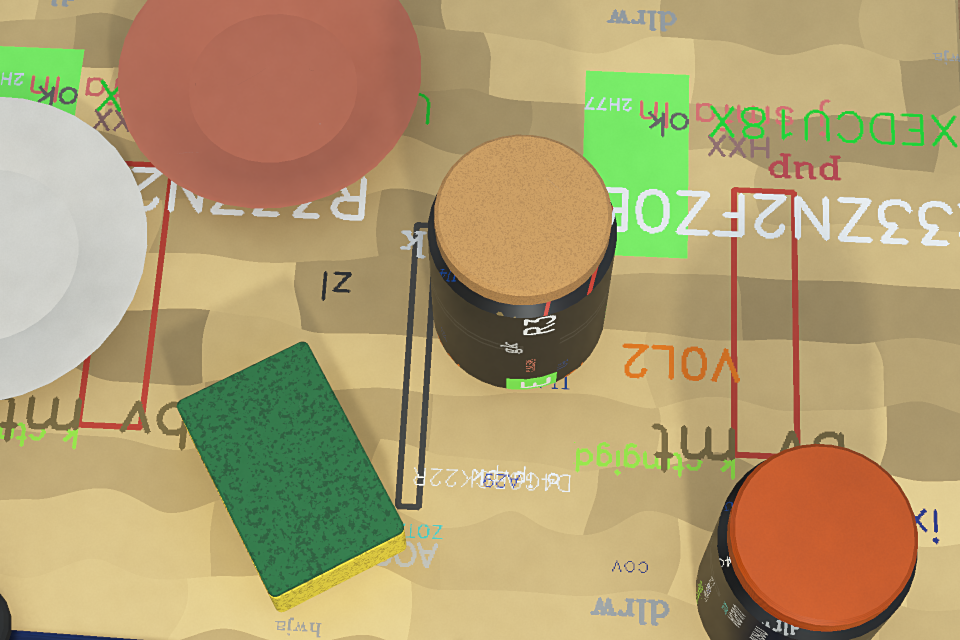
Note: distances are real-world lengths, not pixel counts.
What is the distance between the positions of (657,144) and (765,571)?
0.292 m

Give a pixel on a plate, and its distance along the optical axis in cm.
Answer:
(268, 94), 103.2 cm

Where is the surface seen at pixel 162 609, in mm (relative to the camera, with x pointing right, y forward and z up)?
(-155, 931, -142)

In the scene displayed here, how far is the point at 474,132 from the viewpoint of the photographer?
1028 millimetres

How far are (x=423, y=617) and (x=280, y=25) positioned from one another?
34.0cm

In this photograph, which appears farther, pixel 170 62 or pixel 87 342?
pixel 170 62

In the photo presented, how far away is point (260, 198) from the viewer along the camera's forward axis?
99.2cm

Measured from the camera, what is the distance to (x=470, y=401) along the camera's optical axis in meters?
0.970

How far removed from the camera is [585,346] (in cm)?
94.9

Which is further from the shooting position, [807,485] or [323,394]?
[323,394]

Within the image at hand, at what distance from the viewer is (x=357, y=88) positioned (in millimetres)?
1033

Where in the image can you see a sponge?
(293, 476)

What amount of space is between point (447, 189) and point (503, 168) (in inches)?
1.10

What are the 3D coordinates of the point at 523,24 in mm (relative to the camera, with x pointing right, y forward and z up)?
(24, 1052, 163)

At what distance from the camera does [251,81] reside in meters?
1.035

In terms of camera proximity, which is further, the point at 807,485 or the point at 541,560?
the point at 541,560

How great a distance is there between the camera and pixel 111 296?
97.8cm

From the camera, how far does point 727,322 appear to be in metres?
0.986

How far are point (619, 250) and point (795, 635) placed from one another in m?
0.256
